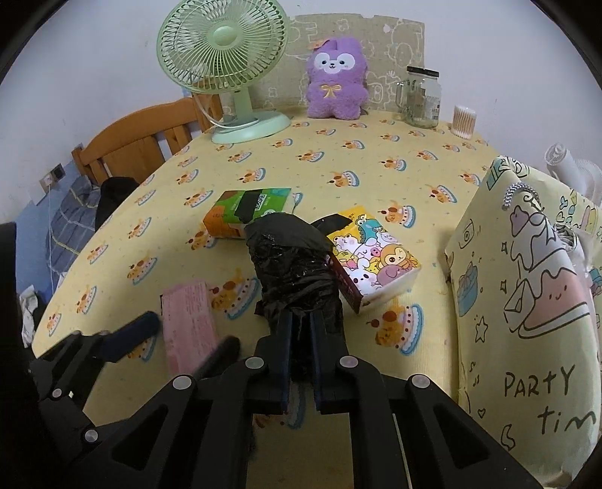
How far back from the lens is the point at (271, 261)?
Roughly 5.4in.
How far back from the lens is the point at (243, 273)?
Roughly 7.1in.
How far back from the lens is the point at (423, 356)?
Roughly 4.8in.
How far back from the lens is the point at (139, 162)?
Roughly 27.9in.
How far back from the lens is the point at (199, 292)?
Roughly 6.3in.
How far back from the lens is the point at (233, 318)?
Roughly 6.1in.
